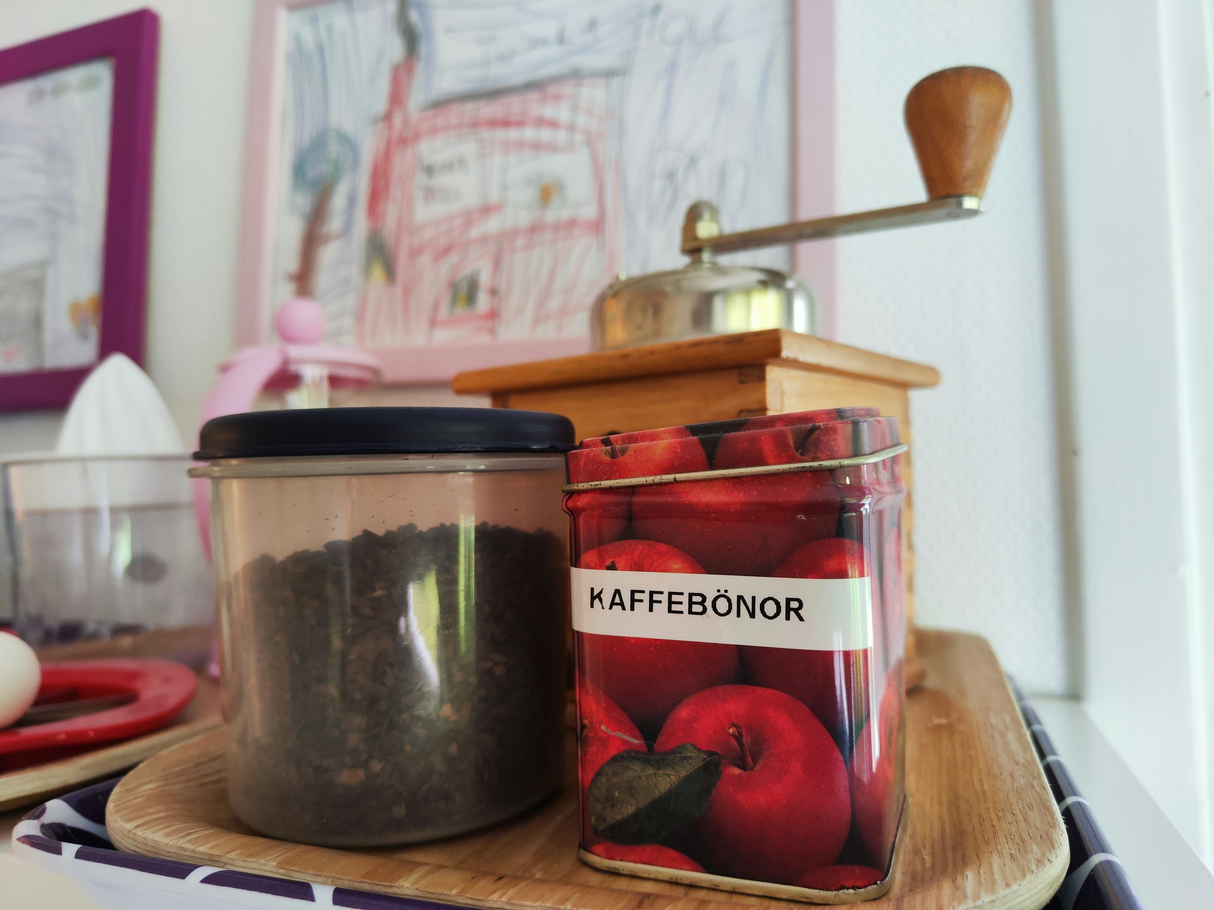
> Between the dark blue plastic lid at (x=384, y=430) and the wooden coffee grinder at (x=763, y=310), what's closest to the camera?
The dark blue plastic lid, it seems.
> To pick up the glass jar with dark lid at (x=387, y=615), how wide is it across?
4.1 inches or so.
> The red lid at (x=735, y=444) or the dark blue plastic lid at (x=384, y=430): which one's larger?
Looks like the dark blue plastic lid.
